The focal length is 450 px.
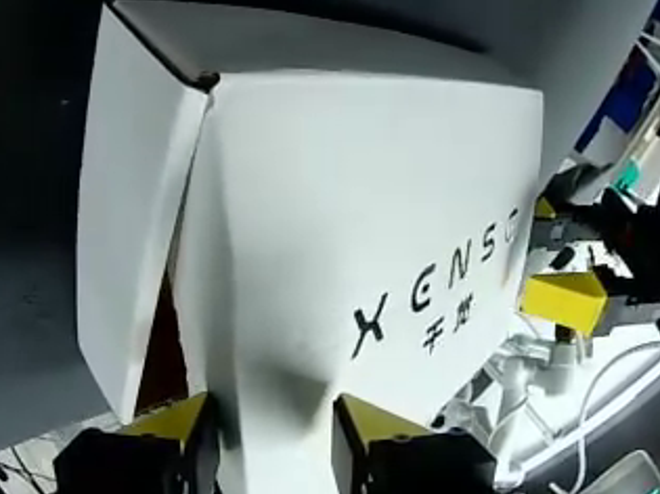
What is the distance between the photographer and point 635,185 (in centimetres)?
365.8

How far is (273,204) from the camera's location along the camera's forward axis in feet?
0.283

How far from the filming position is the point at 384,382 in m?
0.155

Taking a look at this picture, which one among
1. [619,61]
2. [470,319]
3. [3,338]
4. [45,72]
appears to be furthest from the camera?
[619,61]

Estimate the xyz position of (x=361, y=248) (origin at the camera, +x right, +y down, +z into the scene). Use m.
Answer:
(0.008, 0.000, 0.114)

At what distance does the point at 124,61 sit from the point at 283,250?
0.175 feet

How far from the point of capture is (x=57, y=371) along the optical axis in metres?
0.165

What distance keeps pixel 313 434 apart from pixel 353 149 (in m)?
0.087

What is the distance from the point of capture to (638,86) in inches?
127.42

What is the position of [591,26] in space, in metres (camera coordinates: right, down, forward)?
(0.235, -0.188, 0.302)

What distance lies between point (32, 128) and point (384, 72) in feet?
0.294

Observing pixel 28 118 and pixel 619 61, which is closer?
pixel 28 118

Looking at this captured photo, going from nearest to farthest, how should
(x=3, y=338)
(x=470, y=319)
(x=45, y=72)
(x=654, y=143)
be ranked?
(x=45, y=72) → (x=3, y=338) → (x=470, y=319) → (x=654, y=143)

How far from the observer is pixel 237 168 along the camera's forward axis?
0.077m

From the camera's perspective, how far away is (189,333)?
0.098 m

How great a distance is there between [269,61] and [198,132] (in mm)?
21

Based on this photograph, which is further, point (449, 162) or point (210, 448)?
point (449, 162)

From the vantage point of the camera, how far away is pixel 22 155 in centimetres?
9.3

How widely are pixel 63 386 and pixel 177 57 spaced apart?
6.98 inches

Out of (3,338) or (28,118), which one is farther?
(3,338)

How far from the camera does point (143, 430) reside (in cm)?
8.7

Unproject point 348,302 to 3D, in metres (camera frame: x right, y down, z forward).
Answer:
(0.005, 0.015, 0.119)

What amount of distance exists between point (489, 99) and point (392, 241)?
70 mm
